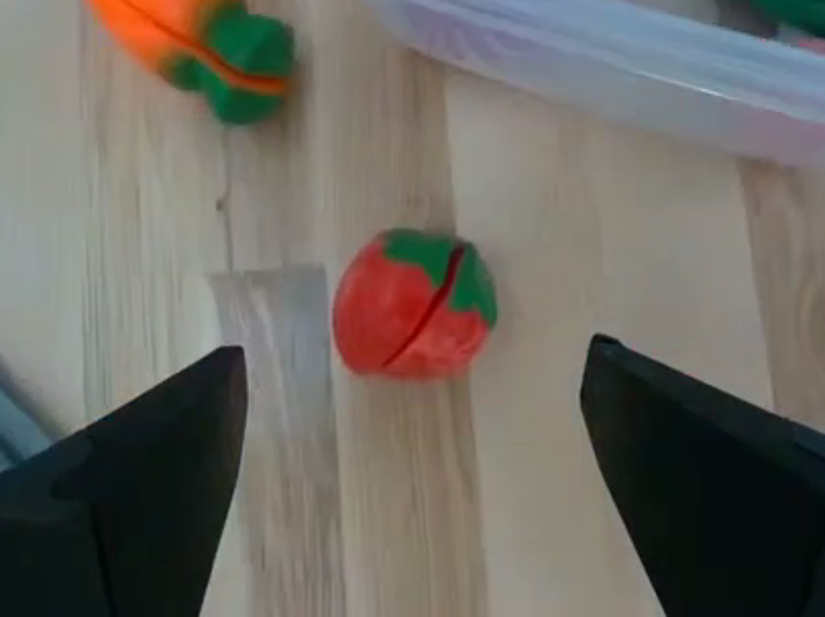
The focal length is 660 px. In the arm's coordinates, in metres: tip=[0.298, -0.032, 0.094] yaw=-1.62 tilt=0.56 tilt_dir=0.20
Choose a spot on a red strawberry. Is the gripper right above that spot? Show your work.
Red strawberry: at (416, 294)
Where the gripper would land: (426, 378)
Error right in the picture: about -0.001 m
Error up in the picture: about 0.022 m
Picture right, in the arm's axes = (cos(yaw), sin(yaw)) = (cos(-1.62), sin(-1.62)) = (-0.049, -0.999)
Picture up, in the arm's axes = (-sin(yaw), cos(yaw)) = (0.999, -0.049)
Move = error right * picture right + error up * picture up = -0.001 * (-0.049, -0.999) + 0.022 * (0.999, -0.049) = (0.022, 0.000) m
New position = tip + move = (0.298, -0.032) + (0.022, 0.000) = (0.320, -0.032) m
Length of the move = sqrt(0.022^2 + 0.000^2) = 0.022 m
Lined up (within 0.02 m)? 0.022 >= 0.02, so no
